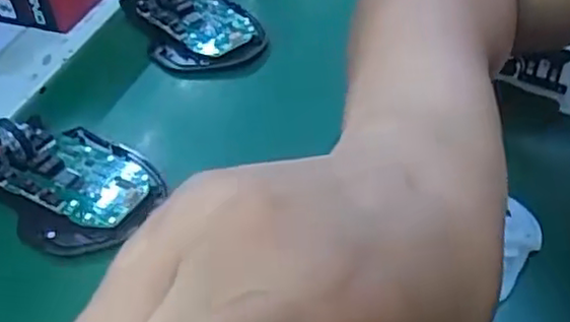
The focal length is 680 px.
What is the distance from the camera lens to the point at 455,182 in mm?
170

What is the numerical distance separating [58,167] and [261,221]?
268 millimetres

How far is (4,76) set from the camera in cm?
44.8

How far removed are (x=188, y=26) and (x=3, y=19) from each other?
0.467 ft

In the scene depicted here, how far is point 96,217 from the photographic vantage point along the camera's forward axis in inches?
13.40

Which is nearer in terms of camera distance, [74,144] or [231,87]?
[74,144]

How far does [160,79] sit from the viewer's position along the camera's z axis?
0.439 meters

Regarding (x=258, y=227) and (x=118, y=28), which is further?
(x=118, y=28)

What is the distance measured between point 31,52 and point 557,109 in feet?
1.099

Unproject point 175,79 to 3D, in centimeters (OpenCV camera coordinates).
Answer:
(-6.9, -5.1, 43.5)

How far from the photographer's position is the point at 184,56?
1.469 ft

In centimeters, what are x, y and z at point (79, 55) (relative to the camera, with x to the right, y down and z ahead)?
(-13.8, -7.0, 45.9)

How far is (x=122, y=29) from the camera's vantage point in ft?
1.578

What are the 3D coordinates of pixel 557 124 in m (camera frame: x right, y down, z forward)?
(0.150, -0.020, 0.386)

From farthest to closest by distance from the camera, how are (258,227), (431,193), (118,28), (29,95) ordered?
(118,28)
(29,95)
(431,193)
(258,227)

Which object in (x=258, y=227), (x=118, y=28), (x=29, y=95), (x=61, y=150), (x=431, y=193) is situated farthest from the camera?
(x=118, y=28)

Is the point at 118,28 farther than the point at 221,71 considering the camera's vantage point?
Yes

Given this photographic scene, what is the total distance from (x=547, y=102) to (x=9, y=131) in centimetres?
29.9

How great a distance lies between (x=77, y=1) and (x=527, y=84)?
305 millimetres

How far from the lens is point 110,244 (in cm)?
33.5

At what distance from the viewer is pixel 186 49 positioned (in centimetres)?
45.0

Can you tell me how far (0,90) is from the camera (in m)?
0.436

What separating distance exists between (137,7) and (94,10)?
39 mm
